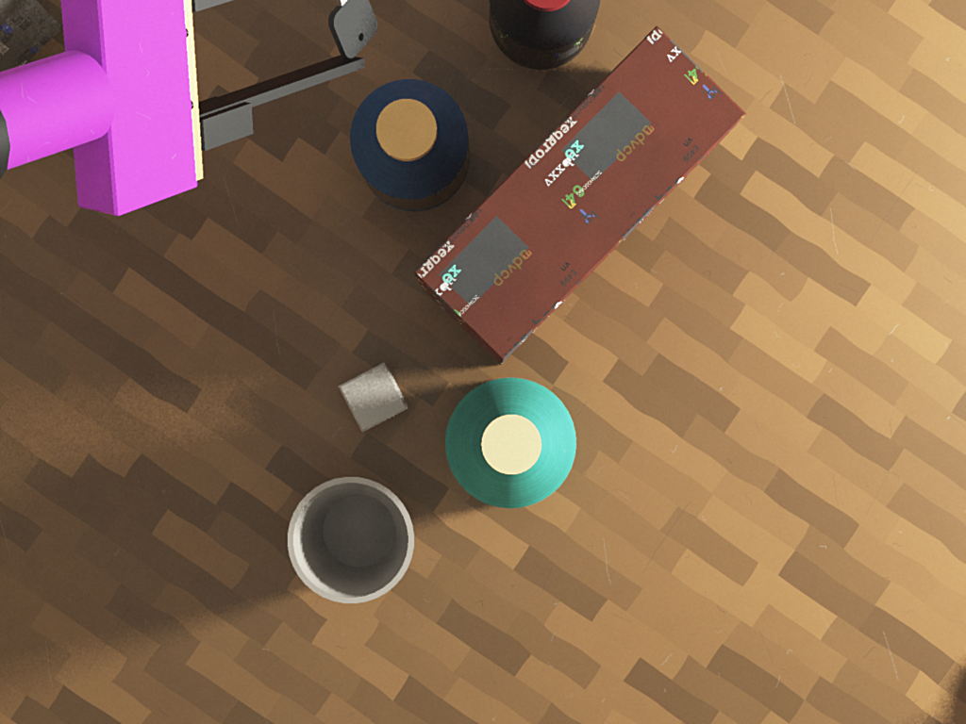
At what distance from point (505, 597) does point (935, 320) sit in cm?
28.3

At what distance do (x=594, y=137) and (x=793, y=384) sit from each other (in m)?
0.275

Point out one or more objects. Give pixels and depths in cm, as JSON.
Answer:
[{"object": "box", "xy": [578, 195], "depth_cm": 142.8}, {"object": "cup", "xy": [350, 539], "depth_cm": 164.1}]

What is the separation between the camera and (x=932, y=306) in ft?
5.401

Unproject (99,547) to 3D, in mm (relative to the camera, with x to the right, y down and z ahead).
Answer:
(-212, 103, 1645)

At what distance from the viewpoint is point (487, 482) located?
1526 millimetres

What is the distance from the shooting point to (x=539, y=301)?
1428 millimetres

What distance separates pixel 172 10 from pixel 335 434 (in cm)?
37.2

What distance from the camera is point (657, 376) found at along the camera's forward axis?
5.400 feet

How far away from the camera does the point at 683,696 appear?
1644mm

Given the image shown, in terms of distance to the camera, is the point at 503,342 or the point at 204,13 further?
the point at 204,13

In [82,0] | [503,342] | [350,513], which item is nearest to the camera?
[82,0]

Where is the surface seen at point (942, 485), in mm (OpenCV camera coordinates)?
(254, 69, 1645)

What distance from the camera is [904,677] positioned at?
1644 mm

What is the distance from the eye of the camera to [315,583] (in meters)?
1.543

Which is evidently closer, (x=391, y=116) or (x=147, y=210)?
(x=391, y=116)

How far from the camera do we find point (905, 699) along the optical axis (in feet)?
5.394

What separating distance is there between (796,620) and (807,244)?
208mm
